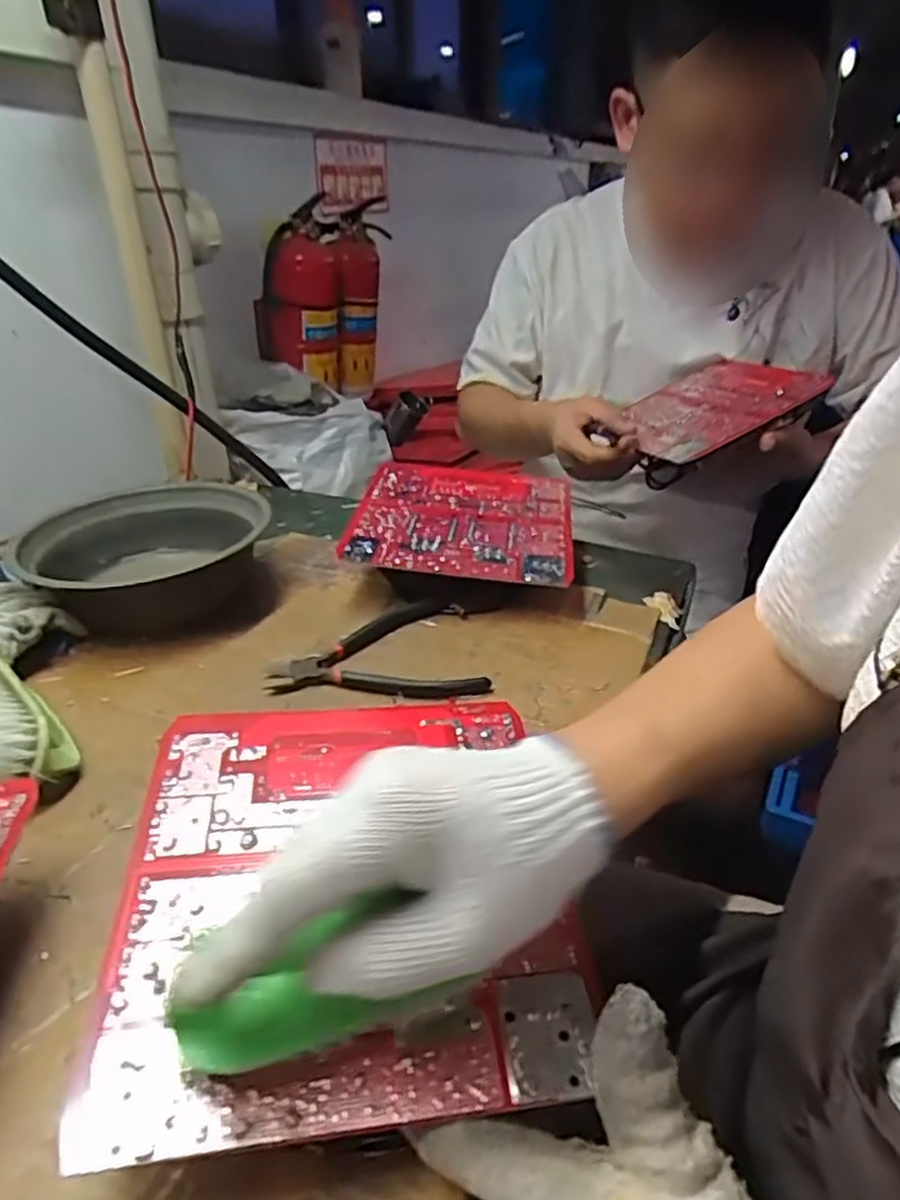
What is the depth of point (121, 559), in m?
0.57
